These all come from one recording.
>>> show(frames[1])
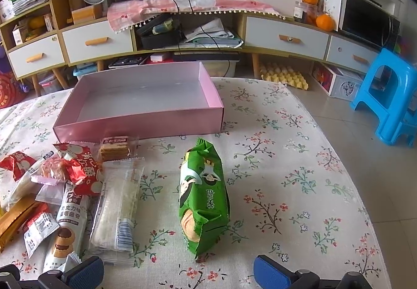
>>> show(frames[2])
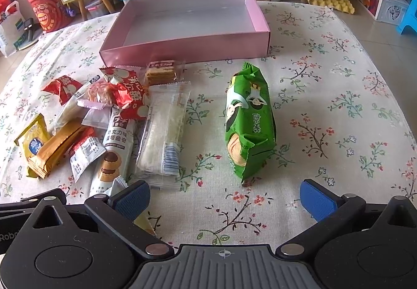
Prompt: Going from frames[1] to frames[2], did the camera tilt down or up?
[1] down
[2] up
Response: 1

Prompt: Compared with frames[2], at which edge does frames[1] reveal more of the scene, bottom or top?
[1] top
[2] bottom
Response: 1

